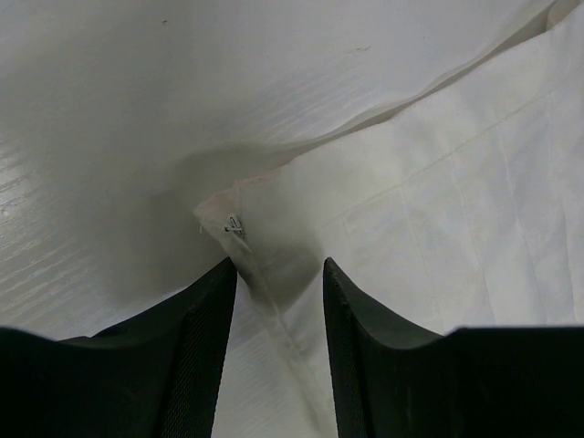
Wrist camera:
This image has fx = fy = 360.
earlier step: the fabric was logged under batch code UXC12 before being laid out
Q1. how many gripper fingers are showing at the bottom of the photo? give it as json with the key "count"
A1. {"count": 2}

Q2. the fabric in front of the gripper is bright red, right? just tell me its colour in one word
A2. white

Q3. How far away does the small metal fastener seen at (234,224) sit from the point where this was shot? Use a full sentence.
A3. Along the camera's viewing axis, the small metal fastener seen at (234,224) is 5.6 inches out.

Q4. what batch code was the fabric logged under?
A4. batch code UXC12

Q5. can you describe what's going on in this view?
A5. a thin white piece of fabric with faint crease lines is lying on a pale, slightly shiny surface. two dark gripper fingers reach in from the bottom, close to a corner of the fabric that has a small shiny bit on it. nothing else is on the surface.

